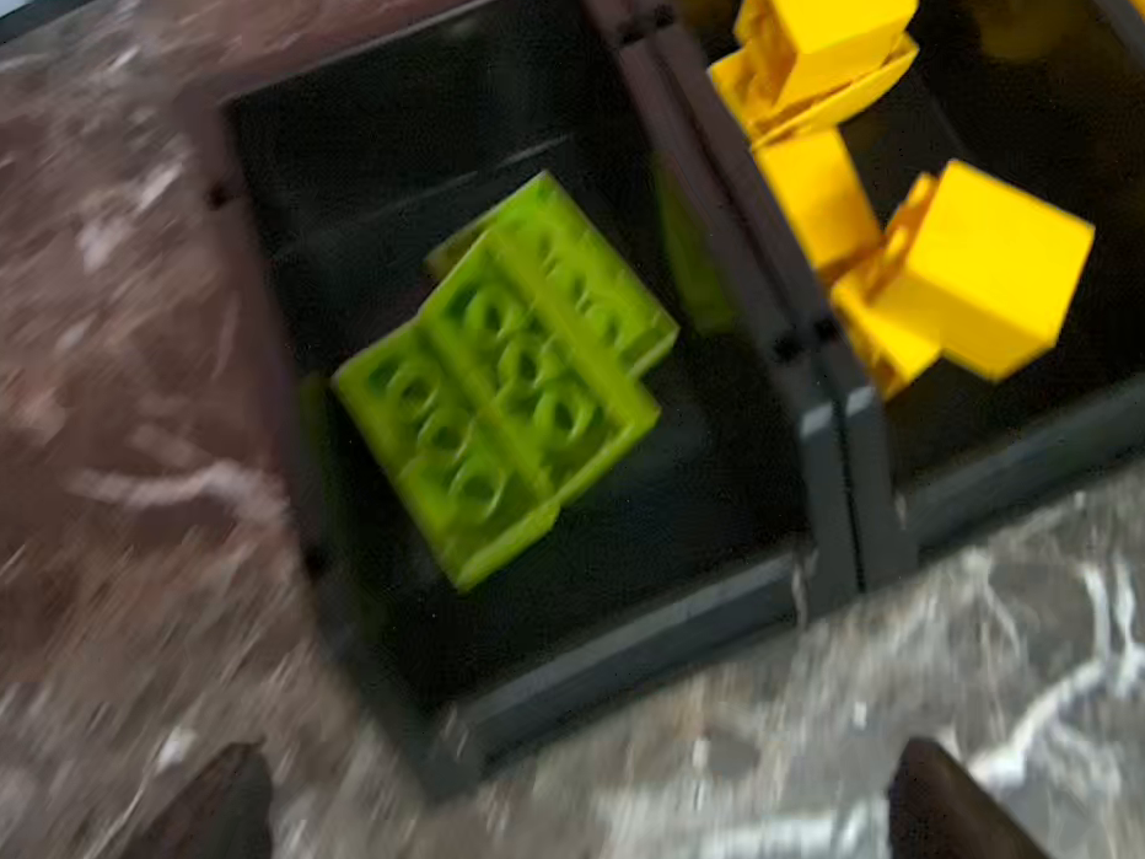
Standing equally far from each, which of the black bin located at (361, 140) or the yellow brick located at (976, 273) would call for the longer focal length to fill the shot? The yellow brick.
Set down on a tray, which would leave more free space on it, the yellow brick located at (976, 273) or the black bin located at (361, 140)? The yellow brick.
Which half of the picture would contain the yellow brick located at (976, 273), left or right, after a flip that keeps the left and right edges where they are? Right.
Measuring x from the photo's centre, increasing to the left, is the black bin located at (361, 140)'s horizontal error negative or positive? Positive.
